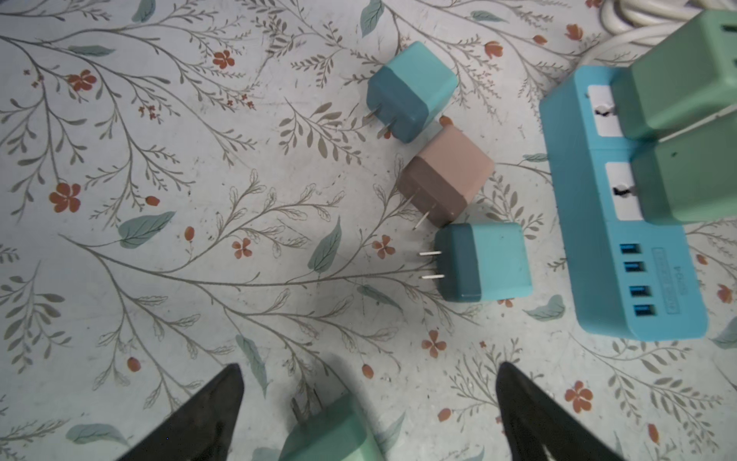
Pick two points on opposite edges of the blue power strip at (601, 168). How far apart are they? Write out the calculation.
Physical size ≈ 15.4 cm
Edge pixels: (575, 71), (648, 340)
Apparent size = √((648 − 575)² + (340 − 71)²) = 279 px
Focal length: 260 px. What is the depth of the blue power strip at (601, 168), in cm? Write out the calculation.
Depth = focal length × physical size ÷ apparent size = 260 × 15.4 ÷ 279 = 14.4 cm
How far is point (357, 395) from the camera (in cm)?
14.8
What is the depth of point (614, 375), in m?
0.161
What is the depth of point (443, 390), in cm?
15.2
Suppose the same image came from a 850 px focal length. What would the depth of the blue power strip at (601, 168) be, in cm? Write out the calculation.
Depth = focal length × physical size ÷ apparent size = 850 × 15.4 ÷ 279 = 46.9 cm
